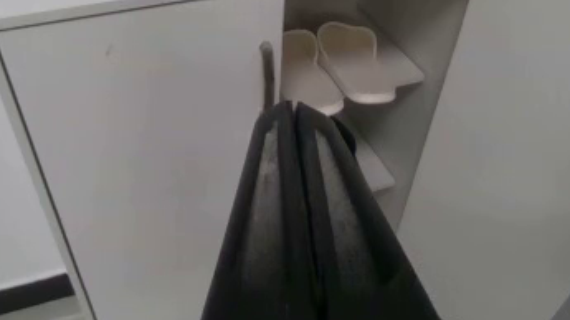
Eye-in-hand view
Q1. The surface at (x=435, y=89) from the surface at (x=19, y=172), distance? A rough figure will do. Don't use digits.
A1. fifty-nine centimetres

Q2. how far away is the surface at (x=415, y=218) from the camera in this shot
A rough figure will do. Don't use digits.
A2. seventy-seven centimetres

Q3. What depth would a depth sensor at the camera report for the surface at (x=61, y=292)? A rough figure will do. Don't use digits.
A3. ninety-seven centimetres

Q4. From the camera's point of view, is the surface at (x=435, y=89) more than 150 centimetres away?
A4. no

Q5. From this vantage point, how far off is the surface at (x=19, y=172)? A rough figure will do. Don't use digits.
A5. seventy-seven centimetres

